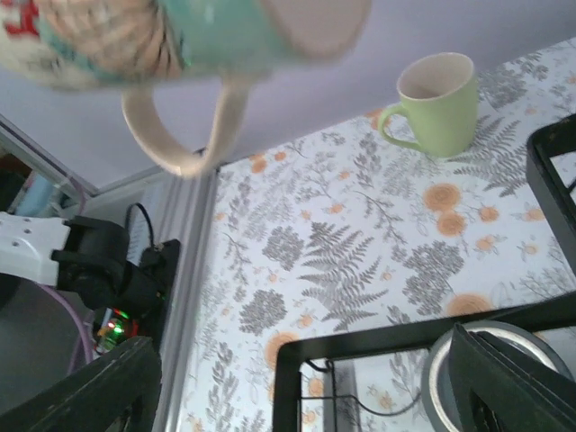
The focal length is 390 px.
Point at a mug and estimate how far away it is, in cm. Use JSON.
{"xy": [438, 80], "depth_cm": 45.3}
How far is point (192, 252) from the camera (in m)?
0.57
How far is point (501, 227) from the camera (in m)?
0.40
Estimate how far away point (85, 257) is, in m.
0.42
